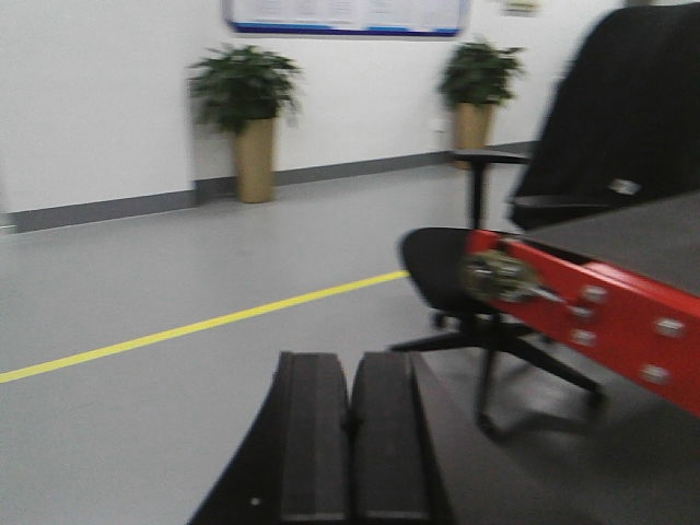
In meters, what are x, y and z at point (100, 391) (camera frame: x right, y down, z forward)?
(-0.739, 0.432, 1.617)

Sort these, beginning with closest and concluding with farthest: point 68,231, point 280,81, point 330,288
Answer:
point 330,288, point 68,231, point 280,81

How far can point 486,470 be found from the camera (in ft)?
0.266

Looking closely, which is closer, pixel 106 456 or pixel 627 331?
pixel 627 331

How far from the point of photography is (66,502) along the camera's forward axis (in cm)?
123.8

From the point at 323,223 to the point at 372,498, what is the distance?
293.1 centimetres

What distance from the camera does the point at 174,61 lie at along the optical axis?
3083mm

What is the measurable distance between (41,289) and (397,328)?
1467 millimetres

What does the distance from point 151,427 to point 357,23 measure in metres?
2.867

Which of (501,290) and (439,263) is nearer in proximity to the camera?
(501,290)

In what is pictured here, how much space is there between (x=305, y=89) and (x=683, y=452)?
9.434 feet

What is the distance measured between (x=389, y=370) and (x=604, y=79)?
156.0cm

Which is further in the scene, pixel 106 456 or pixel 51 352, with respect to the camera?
pixel 51 352

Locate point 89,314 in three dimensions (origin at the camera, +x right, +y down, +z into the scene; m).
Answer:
(-0.972, 0.258, 2.036)

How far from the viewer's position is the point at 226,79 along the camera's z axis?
120.66 inches

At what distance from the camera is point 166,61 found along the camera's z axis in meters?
3.060

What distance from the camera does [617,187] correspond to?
4.628 feet

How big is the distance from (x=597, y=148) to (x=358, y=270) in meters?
1.221

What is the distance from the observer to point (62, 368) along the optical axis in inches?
67.66

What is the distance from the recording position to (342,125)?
12.318 ft

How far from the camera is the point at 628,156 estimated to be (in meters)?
1.387

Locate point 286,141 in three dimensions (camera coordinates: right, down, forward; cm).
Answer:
(-41.8, -69.4, 359.1)

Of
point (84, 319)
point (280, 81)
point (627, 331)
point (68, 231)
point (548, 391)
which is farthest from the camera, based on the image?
point (280, 81)
